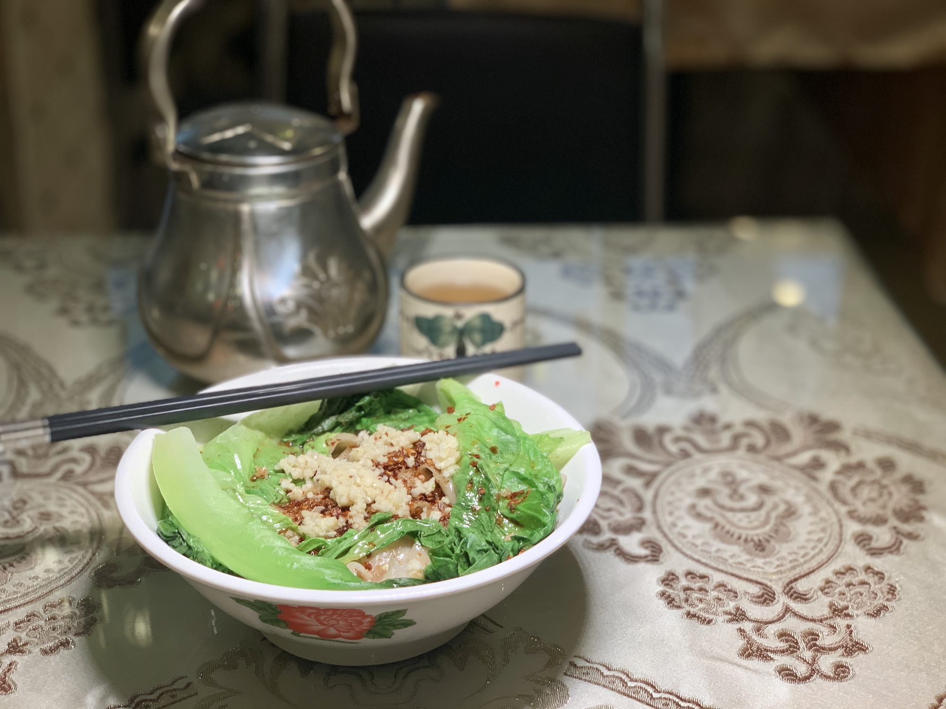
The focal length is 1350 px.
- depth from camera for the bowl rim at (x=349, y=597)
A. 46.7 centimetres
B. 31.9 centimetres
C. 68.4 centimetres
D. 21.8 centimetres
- A.
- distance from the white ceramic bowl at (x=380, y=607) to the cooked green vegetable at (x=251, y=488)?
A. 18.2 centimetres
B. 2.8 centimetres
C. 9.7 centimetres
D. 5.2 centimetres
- C.
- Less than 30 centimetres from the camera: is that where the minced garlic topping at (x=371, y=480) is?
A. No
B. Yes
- A.
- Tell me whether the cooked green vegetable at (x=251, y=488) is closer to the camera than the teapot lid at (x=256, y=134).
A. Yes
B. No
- A.
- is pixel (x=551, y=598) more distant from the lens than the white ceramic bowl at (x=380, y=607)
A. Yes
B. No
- A.
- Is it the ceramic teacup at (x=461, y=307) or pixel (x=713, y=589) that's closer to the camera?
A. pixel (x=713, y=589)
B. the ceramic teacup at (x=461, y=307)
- A.
